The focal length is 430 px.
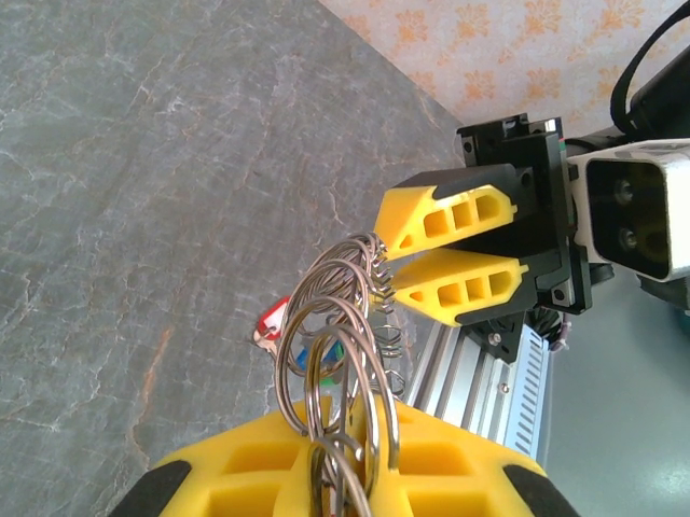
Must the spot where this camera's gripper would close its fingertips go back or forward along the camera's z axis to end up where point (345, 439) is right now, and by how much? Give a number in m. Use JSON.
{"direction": "back", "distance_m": 0.025}

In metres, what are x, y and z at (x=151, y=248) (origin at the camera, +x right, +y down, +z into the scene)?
(-0.146, -0.009, 0.328)

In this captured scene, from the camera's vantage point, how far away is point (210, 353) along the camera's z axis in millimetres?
312

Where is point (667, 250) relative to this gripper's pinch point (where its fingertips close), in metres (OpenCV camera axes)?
(0.107, -0.038, 0.044)

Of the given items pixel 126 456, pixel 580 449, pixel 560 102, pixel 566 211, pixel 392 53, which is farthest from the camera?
pixel 392 53

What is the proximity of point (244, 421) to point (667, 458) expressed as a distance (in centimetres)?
53.1

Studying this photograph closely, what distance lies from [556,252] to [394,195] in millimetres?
79

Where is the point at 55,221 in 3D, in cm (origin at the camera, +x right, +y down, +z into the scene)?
(-20.5, -2.8, 30.3)

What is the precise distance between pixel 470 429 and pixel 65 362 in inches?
13.15

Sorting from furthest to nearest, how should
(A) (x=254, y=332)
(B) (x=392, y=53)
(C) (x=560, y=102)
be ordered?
(B) (x=392, y=53)
(C) (x=560, y=102)
(A) (x=254, y=332)

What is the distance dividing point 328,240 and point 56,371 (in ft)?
0.799

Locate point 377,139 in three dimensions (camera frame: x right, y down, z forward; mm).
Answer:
(48, -152, 538)

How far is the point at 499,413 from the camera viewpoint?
1.364ft

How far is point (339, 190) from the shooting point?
459 millimetres

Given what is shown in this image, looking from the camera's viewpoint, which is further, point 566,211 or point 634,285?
point 634,285

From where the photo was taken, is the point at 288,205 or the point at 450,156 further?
the point at 450,156

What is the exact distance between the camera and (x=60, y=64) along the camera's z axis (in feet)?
1.205

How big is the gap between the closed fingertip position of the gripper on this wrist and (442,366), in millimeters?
341

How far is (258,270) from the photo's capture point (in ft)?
1.195

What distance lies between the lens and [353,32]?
636 mm

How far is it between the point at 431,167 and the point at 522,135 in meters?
0.367

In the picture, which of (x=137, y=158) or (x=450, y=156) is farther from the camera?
(x=450, y=156)

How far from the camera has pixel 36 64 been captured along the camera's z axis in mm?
356

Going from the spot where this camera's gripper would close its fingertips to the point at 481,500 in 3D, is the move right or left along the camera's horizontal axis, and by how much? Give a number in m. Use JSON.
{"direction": "right", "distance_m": 0.018}

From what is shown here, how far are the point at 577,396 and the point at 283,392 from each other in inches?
20.23

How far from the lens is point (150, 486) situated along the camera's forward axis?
5.8 centimetres

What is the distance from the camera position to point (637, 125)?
0.218 meters
